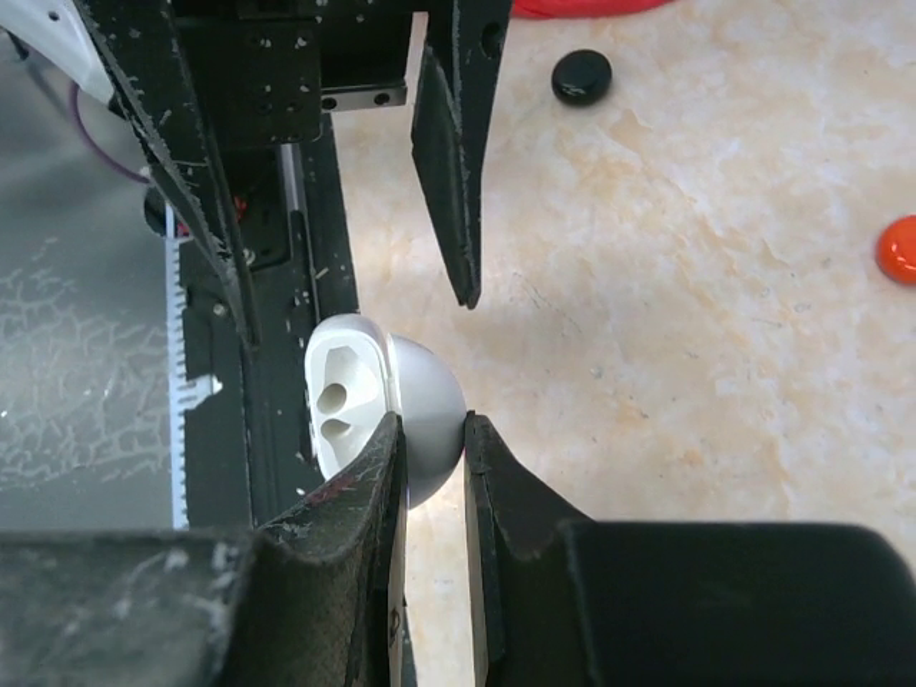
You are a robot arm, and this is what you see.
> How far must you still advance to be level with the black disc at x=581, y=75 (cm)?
Approx. 37.9 cm.
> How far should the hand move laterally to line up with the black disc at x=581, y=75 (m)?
Right 0.105 m.
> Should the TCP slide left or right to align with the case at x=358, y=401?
Left.
